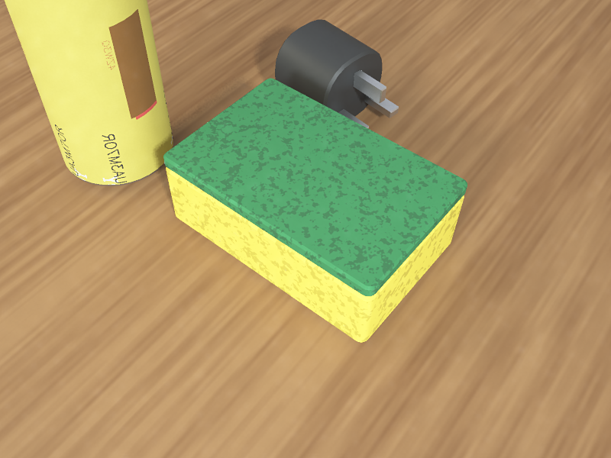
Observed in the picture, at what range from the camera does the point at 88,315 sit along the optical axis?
0.269m

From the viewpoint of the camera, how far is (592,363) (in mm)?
258

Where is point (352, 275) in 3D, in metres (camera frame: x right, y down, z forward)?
(0.017, 0.016, 0.236)

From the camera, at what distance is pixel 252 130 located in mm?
283

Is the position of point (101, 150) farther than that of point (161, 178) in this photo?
No

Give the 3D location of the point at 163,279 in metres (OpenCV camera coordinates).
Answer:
(-0.060, 0.022, 0.281)

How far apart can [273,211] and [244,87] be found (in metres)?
0.132

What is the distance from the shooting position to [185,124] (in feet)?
1.127

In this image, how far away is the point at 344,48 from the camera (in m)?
0.322

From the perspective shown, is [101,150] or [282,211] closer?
[282,211]

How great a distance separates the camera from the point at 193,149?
0.903ft

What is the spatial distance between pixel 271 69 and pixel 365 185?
14.0 centimetres

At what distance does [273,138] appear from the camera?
280mm

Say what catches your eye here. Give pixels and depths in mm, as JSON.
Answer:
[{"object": "sponge", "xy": [315, 204], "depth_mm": 257}]

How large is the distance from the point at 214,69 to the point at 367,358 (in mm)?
197

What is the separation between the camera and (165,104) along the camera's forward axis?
30.7 cm

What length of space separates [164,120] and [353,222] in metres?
0.112

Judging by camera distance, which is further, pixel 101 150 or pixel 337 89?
pixel 337 89
